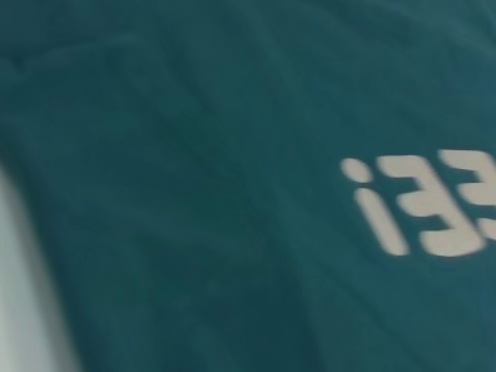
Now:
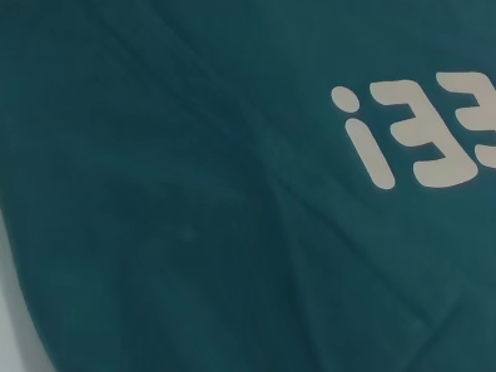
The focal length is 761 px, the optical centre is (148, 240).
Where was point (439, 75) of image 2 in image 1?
[442, 152]
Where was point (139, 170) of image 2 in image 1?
[167, 228]
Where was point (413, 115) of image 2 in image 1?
[420, 188]
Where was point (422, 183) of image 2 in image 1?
[431, 251]
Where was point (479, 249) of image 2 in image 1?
[486, 316]
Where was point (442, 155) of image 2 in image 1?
[449, 226]
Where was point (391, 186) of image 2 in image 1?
[401, 252]
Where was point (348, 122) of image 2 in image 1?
[359, 191]
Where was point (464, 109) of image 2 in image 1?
[468, 184]
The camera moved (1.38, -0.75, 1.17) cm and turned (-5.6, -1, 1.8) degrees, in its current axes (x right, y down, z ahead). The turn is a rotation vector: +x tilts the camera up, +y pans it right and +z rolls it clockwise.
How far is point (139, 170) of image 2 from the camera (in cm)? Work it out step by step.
In image 1: (167, 228)
Lens distortion: small
With the camera's turn undone = (167, 228) rotated by (5.6, 1, -1.8) degrees = (179, 152)
Disparity in x = 179 − 139 = 40 px
Pixels from centre = 179 − 148 = 31 px
Depth = (focal length × move right − pixels from centre × move ahead) / disparity = (761 × 1.38 − 31 × 1.17) / 40 = (1050.18 − 36.27) / 40 = 1013.91 / 40 = 25.3 cm
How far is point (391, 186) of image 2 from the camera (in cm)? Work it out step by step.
In image 1: (401, 252)
Lens distortion: small
With the camera's turn undone = (401, 252) rotated by (5.6, 1, -1.8) degrees = (416, 169)
Disparity in x = 416 − 391 = 25 px
Pixels from centre = 416 − 148 = 268 px
Depth = (focal length × move right − pixels from centre × move ahead) / disparity = (761 × 1.38 − 268 × 1.17) / 25 = (1050.18 − 313.56) / 25 = 736.62 / 25 = 29.5 cm
